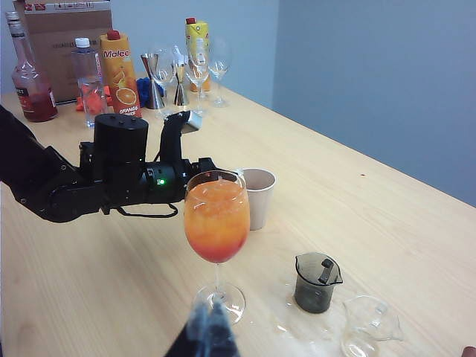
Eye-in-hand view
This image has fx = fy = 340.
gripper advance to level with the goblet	8.5in
